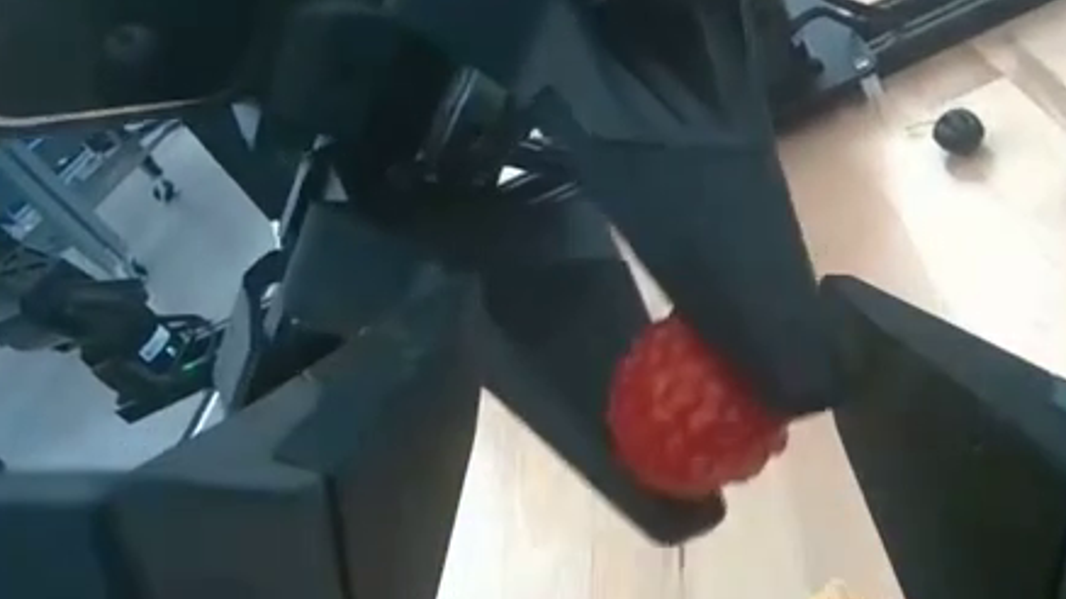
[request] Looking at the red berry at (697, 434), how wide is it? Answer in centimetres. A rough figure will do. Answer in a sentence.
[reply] The real width of the red berry at (697, 434) is roughly 2 centimetres.
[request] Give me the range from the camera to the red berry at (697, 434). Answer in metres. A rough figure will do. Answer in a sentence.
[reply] In this image, the depth of the red berry at (697, 434) is roughly 0.09 metres.
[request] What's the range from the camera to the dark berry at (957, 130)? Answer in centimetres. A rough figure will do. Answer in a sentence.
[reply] The dark berry at (957, 130) lies at roughly 43 centimetres from the camera.
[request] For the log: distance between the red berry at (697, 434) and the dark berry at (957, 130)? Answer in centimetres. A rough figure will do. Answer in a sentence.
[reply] The direct distance between the red berry at (697, 434) and the dark berry at (957, 130) works out to 39 centimetres.
